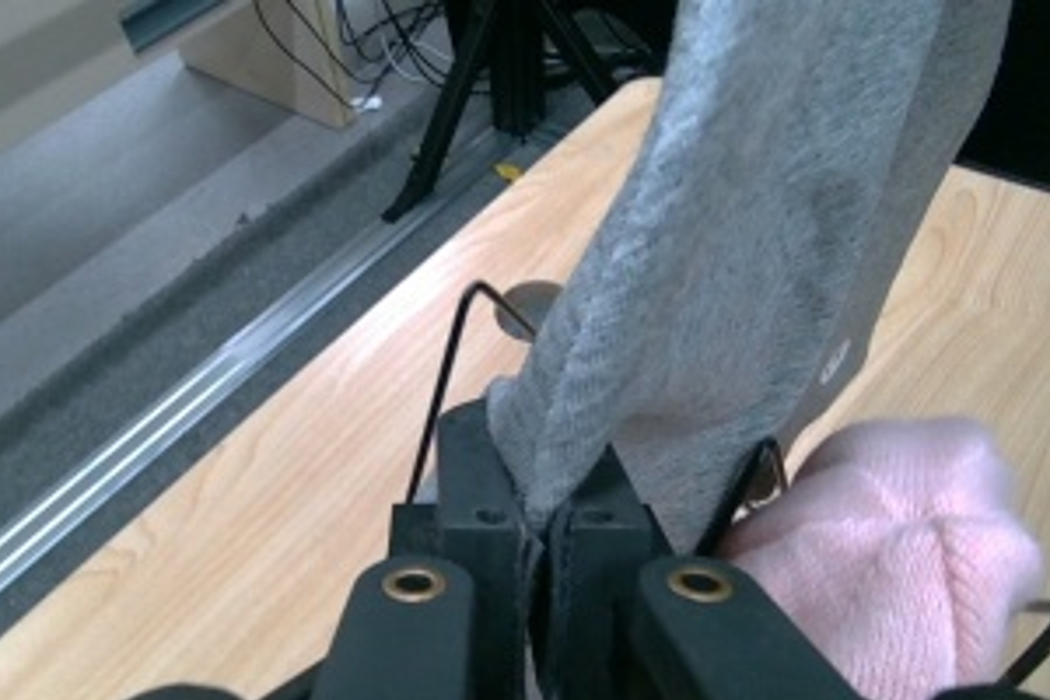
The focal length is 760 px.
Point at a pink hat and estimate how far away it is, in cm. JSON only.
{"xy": [901, 544], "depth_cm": 14.3}
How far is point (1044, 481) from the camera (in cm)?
34.4
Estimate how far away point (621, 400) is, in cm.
8.9
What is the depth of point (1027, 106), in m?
1.142
